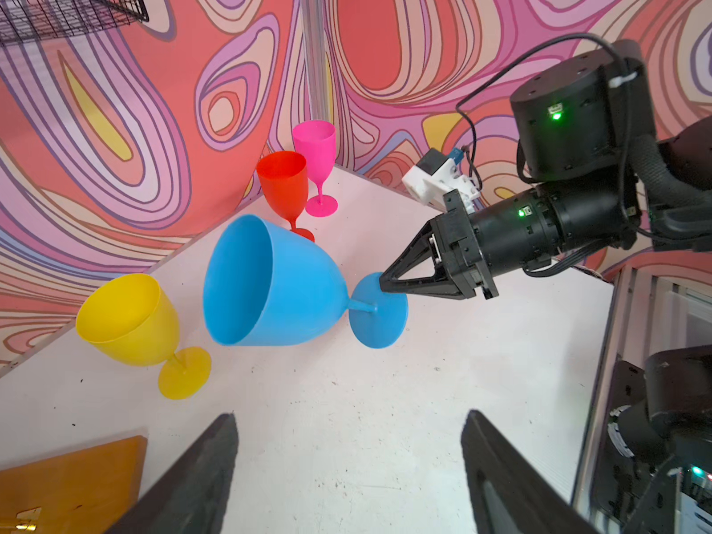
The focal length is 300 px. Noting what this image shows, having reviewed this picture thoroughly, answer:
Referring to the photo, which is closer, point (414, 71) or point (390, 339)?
point (390, 339)

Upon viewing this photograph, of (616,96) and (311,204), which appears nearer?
(616,96)

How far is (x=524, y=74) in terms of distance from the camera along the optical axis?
48.8 cm

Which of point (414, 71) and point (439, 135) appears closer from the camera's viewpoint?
point (414, 71)

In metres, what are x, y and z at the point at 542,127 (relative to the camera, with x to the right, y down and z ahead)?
(0.128, -0.089, 0.209)

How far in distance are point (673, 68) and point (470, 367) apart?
45.0 centimetres

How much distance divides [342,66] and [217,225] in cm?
44.9

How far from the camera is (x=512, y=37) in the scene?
470 mm

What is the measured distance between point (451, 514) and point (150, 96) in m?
0.708

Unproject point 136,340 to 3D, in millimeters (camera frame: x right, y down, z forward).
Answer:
(-230, 72, 307)

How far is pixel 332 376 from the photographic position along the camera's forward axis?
439mm

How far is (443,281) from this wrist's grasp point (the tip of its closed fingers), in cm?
19.5

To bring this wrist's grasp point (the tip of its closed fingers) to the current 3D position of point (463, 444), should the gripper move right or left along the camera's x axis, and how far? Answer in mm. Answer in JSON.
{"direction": "right", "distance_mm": 38}

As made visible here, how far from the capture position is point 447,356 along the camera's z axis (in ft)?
1.507

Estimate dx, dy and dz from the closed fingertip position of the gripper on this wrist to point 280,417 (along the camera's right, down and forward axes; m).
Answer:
(-0.098, 0.140, 0.308)

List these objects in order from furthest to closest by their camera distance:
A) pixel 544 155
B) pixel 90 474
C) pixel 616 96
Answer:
pixel 90 474, pixel 544 155, pixel 616 96

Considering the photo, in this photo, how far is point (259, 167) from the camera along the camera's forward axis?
0.490 metres

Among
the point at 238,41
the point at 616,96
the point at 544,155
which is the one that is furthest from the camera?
the point at 238,41

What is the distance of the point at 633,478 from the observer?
0.356 meters

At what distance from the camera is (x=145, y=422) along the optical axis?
1.306 ft

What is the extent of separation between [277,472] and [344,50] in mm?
747

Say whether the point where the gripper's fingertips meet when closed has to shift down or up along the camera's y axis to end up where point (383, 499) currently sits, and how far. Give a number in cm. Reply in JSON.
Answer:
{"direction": "down", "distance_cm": 20.1}

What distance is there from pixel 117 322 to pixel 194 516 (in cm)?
36.3

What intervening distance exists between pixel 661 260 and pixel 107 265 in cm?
98.3

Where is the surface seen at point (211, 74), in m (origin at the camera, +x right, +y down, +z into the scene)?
(-0.272, -0.339, 0.547)

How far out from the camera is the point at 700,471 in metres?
0.369

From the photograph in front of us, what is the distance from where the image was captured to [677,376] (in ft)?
0.996
